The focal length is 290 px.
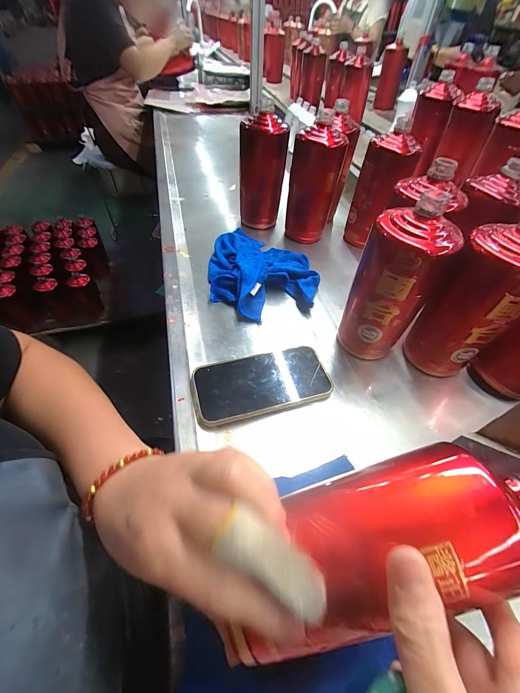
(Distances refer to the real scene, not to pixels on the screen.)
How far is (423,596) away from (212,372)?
0.274 m

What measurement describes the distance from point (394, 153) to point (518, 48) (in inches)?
32.94

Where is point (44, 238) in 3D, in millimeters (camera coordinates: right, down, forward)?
(-874, -438, 1190)

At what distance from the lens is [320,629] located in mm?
151

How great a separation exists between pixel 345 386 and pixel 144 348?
1.031m

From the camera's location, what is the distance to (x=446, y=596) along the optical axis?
5.85 inches

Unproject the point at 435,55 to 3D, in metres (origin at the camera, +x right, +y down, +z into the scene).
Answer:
(0.621, -1.028, 1.038)

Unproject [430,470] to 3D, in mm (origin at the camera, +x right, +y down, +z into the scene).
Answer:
(110, 80, 189)

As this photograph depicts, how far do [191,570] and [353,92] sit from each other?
125.2 cm

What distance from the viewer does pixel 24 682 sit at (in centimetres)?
14.7

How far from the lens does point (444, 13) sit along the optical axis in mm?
994

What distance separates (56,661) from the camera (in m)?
0.161

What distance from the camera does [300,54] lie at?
96.5cm

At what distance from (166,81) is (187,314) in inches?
45.72

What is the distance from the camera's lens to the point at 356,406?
35.2cm

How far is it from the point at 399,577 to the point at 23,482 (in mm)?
222

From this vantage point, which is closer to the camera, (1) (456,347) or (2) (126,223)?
(1) (456,347)

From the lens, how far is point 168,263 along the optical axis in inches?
19.30

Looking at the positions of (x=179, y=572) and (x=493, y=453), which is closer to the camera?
(x=179, y=572)

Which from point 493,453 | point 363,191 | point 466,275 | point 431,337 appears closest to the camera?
point 493,453

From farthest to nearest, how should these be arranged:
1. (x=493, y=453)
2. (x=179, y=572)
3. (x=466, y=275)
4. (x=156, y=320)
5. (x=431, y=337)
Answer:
(x=156, y=320) > (x=431, y=337) > (x=466, y=275) > (x=493, y=453) > (x=179, y=572)

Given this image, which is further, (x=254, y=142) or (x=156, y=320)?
(x=156, y=320)

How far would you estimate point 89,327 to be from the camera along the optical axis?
116.8 centimetres
